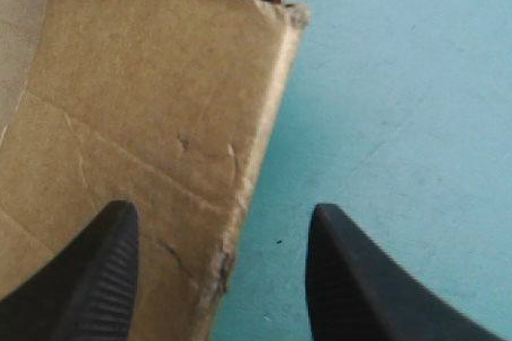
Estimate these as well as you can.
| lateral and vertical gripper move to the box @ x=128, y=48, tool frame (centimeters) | left: 3 / up: 3 |
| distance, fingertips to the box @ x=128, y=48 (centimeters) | 6 |
